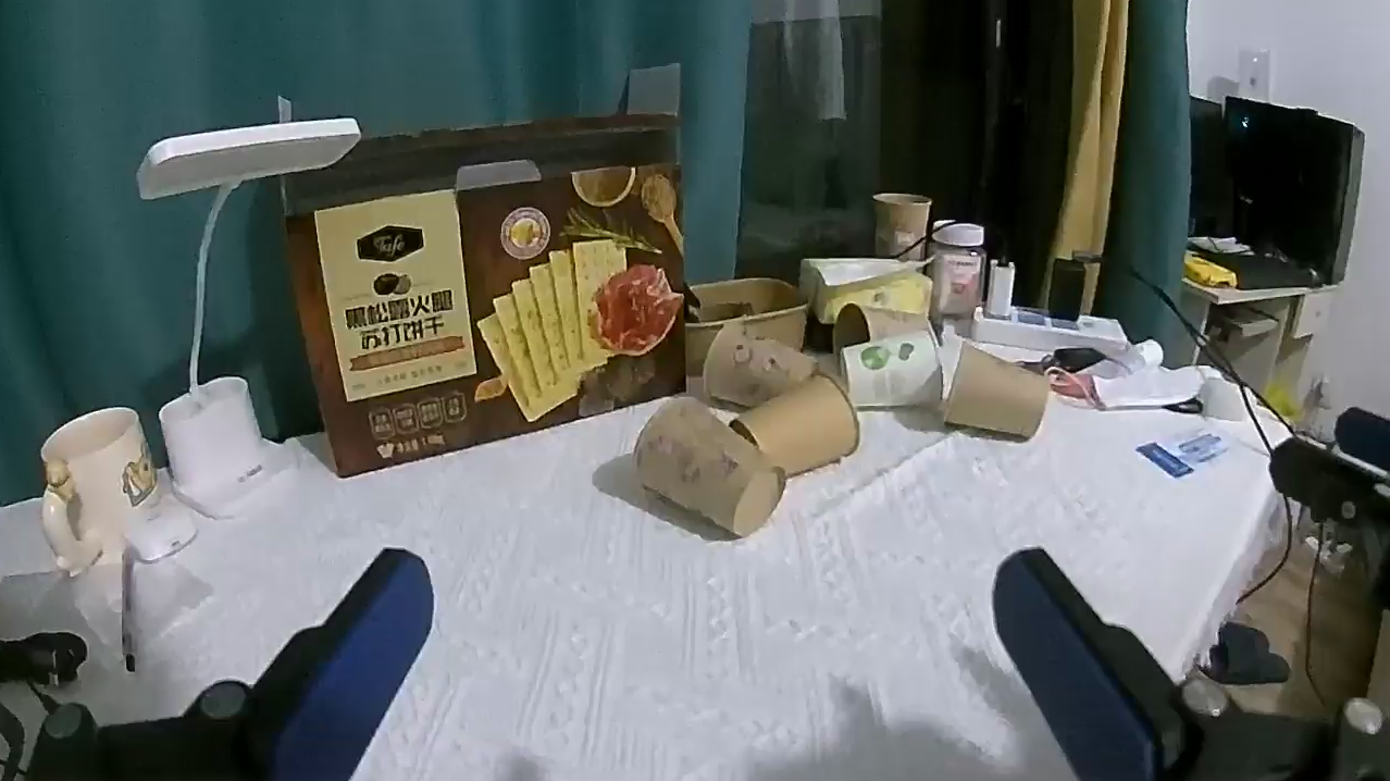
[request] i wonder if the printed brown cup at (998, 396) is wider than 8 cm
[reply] no
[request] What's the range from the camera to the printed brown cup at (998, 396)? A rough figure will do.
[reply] 51 cm
